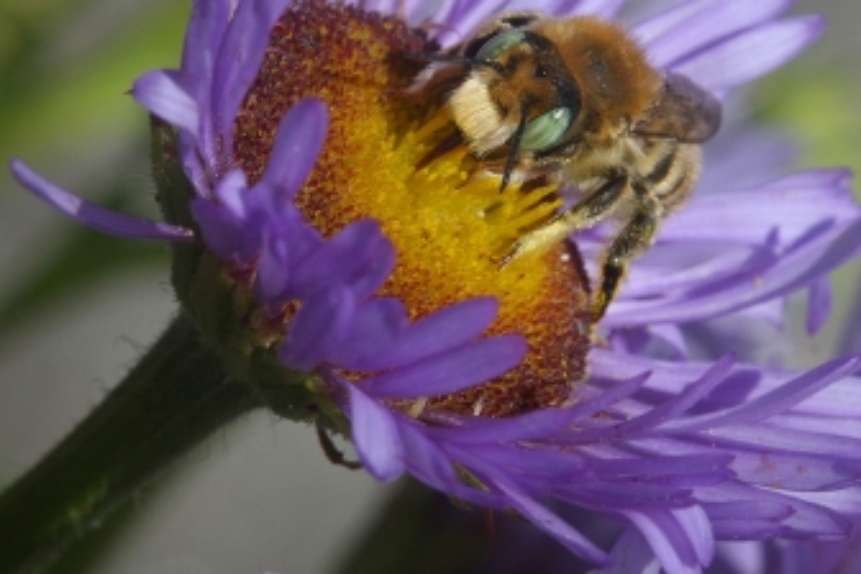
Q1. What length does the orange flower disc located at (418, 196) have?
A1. 15 mm

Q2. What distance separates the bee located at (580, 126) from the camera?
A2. 82 mm

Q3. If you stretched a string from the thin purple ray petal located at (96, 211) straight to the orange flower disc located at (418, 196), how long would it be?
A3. 13 mm

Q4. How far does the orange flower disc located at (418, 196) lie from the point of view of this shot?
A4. 80 mm

